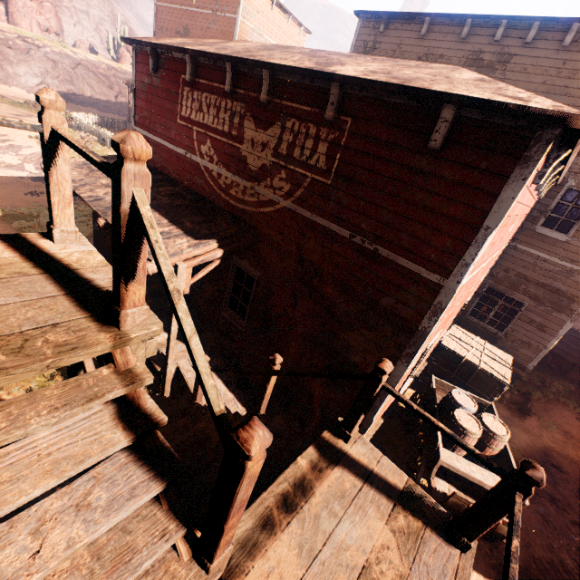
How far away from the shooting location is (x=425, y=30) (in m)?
10.6

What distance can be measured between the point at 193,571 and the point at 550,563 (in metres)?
8.60

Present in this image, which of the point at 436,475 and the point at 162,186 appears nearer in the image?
the point at 436,475

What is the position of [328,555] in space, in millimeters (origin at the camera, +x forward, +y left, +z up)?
(2391, -318, -2193)

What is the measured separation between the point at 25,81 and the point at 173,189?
3679cm

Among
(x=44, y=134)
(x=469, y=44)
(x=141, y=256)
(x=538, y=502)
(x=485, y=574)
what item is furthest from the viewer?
(x=469, y=44)

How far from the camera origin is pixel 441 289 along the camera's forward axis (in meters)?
4.15

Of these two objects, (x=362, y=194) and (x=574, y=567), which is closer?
(x=362, y=194)

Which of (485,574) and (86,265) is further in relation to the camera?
(485,574)

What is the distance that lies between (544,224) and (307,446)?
12258 millimetres

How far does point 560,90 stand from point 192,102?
10.9 m

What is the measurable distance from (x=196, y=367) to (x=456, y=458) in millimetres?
6639

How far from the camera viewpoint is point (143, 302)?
76.5 inches

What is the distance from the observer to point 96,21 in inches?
2115

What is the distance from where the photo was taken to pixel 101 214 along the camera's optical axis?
5.97m

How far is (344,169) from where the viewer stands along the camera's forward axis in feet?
15.7

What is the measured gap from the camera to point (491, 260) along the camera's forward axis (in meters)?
7.87

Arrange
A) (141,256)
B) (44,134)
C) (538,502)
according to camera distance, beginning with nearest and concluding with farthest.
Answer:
(141,256) → (44,134) → (538,502)

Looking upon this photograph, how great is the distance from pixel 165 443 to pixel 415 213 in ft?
13.4

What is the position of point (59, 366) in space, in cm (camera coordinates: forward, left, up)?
(162, 129, -43)

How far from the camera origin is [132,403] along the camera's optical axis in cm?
186

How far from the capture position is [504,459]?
20.7 feet

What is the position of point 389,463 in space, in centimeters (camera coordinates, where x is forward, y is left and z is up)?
(328, -112, -196)
